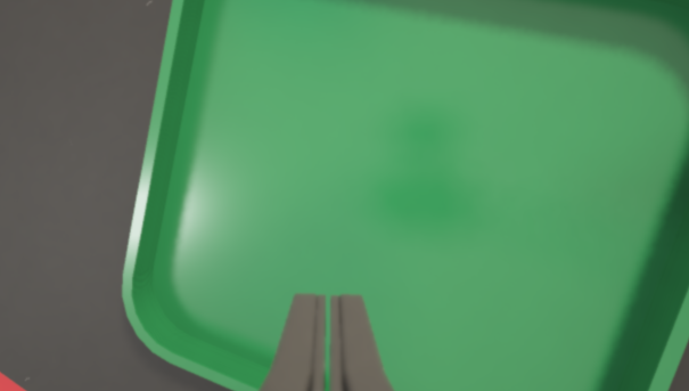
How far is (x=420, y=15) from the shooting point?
0.570ft

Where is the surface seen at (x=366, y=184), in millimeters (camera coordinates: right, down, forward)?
(10, -6, 190)

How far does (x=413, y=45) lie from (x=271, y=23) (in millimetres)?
69

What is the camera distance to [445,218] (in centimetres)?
18.6

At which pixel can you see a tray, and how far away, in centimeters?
(449, 167), 18.2 centimeters

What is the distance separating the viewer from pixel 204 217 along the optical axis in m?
0.208

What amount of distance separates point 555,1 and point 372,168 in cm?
10.1

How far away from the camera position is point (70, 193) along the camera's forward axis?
8.89 inches

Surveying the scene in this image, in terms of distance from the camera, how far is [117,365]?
0.778 feet

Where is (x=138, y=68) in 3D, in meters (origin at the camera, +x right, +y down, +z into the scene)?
(-0.113, -0.069, 0.206)

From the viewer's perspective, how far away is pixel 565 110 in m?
0.170

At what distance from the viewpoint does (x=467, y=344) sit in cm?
19.3

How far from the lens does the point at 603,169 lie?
0.171m

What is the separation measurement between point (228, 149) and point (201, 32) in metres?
0.062

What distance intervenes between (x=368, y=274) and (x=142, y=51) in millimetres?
167
